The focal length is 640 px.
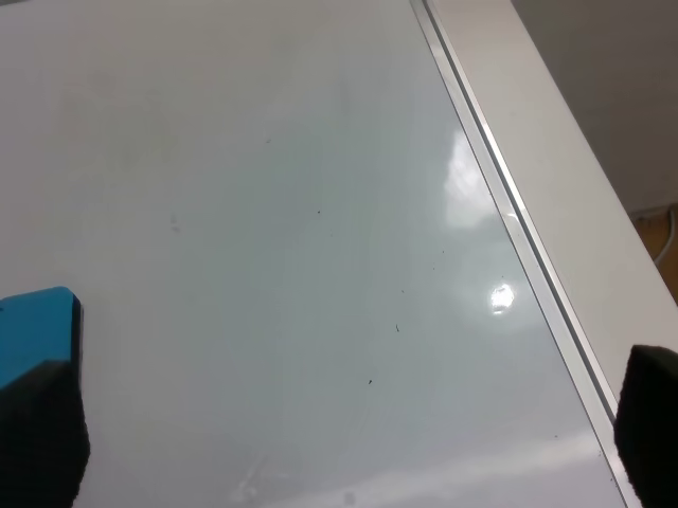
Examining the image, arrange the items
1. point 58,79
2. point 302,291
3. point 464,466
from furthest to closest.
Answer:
point 58,79, point 302,291, point 464,466

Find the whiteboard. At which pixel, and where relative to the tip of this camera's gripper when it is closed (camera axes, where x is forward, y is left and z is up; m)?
(265, 160), offset (0.344, 0.056, 0.102)

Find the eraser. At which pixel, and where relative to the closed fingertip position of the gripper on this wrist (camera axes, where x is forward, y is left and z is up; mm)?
[38,323], offset (271, 185, -9)

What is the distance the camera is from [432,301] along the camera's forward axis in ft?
1.279

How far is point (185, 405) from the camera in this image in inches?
14.22

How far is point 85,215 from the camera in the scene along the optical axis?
0.444 m

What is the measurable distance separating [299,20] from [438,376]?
1.122ft

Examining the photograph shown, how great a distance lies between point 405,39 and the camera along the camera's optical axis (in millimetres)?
530

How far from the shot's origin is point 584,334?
1.221ft

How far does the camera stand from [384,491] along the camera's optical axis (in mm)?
326

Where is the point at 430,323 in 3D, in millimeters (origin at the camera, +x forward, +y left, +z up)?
(381, -56, -39)

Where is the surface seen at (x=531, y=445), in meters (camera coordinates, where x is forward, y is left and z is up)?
(0.335, -0.101, -0.097)

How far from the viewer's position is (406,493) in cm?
32.5

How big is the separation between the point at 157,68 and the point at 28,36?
0.435 feet

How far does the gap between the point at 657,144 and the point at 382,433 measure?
0.773 m

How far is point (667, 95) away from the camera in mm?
841

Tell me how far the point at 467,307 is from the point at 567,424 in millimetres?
85

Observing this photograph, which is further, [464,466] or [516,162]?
[516,162]
